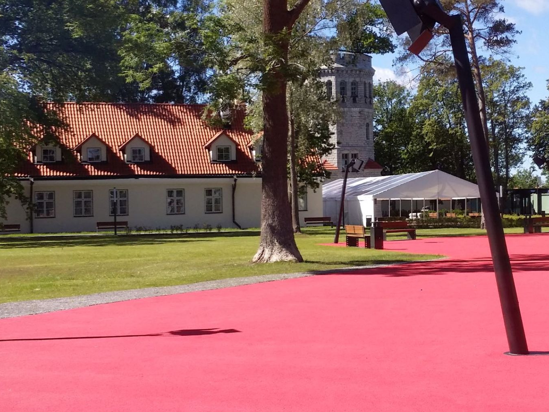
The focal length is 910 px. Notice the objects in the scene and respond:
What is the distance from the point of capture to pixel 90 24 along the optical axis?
47639 mm

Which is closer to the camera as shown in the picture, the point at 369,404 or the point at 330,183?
the point at 369,404

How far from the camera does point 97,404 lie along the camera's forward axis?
6811 mm

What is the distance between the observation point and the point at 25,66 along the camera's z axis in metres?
47.9

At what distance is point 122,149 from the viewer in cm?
4967

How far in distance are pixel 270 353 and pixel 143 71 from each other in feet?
47.2

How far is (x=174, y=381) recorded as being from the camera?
769 centimetres

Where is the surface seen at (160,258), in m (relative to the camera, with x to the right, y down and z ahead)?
(-3.09, 1.44, 25.27)

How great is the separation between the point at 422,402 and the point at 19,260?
2121 centimetres

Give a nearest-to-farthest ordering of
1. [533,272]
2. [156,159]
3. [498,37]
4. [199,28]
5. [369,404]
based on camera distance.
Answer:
1. [369,404]
2. [533,272]
3. [199,28]
4. [498,37]
5. [156,159]

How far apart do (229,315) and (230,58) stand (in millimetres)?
10734

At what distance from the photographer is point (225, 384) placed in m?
7.48

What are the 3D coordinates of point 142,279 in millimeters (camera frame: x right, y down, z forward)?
(-2642, 1470, 18631)

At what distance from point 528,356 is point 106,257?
1973 cm

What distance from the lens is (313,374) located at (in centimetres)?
783

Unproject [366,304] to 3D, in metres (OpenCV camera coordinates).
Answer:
(1.34, 1.44, 13.14)

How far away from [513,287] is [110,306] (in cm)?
713

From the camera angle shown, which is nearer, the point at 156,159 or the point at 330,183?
the point at 156,159

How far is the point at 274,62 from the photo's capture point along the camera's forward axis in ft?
67.5

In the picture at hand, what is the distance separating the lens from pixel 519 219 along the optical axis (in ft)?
157

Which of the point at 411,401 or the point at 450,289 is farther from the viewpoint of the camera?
the point at 450,289

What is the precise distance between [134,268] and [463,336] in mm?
13143

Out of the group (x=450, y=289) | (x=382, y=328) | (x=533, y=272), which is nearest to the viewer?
(x=382, y=328)
